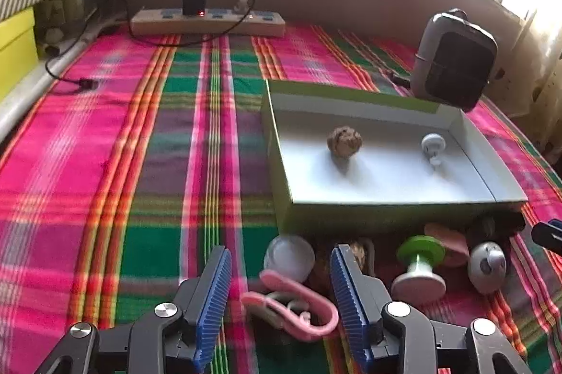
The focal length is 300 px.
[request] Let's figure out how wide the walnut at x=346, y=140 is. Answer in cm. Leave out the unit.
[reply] 2.8
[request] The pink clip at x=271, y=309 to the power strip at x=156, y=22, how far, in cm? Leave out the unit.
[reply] 44.1
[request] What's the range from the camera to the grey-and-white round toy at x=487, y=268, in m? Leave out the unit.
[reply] 0.169
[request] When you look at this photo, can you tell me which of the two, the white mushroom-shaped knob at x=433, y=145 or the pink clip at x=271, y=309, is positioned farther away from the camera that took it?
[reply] white mushroom-shaped knob
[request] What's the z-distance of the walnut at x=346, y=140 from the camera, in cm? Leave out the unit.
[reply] 23.3
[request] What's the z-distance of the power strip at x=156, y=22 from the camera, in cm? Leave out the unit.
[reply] 38.7
